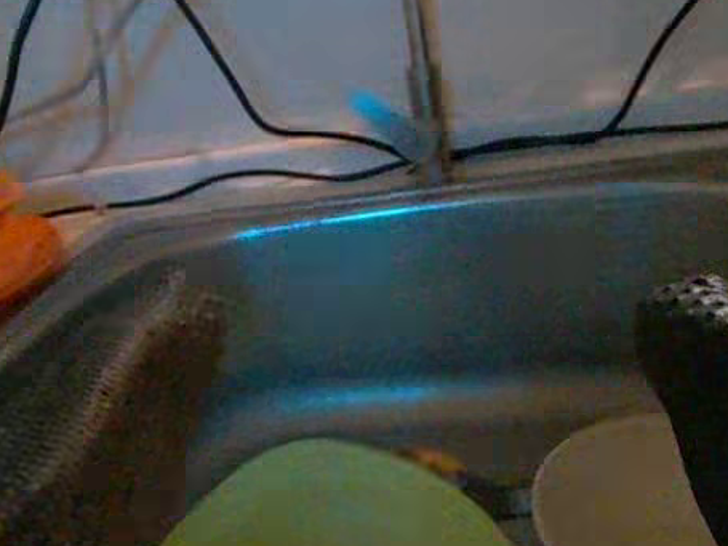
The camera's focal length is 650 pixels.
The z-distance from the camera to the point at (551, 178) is 46.9cm.
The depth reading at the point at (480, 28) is 50.2cm.
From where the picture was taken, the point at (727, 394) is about 7.7cm away.
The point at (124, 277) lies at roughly 45.3cm from the camera.
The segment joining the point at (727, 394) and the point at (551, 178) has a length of 41.3cm.
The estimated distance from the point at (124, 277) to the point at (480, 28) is 32.9cm.
